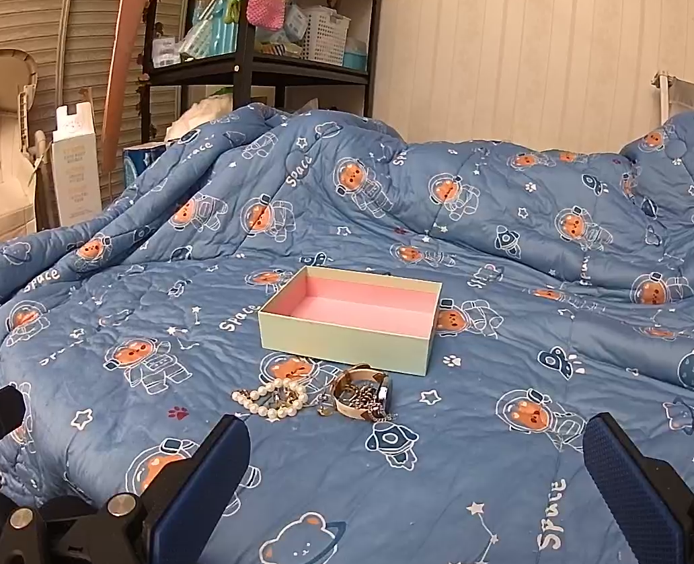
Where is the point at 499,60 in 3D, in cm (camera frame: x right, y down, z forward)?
(55.1, -86.0, 134.9)

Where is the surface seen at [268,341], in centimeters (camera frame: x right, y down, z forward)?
(-9.5, 7.0, 48.7)

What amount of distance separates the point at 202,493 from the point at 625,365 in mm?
513

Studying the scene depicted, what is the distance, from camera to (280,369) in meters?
0.457

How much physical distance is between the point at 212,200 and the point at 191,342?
339 millimetres

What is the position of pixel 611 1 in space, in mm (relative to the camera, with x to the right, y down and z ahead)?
(915, -1066, 1030)

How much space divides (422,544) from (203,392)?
263mm

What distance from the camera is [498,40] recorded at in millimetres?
1318

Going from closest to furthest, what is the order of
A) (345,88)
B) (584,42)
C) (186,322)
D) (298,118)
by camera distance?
(186,322) < (298,118) < (584,42) < (345,88)

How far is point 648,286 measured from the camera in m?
0.549

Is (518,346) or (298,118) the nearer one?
(518,346)

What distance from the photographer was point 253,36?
0.957m

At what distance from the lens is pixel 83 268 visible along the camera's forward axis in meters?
0.635

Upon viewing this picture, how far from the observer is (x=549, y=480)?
294mm

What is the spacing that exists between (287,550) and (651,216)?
2.893ft

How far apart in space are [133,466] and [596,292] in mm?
716

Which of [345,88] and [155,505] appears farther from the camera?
[345,88]

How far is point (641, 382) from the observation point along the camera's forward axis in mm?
395

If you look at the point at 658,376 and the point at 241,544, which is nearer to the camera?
the point at 241,544

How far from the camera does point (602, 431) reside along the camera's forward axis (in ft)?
0.283

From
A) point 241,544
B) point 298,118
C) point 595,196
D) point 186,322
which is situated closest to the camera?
point 241,544

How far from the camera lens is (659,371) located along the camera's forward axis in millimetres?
392

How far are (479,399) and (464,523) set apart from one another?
16.2 centimetres
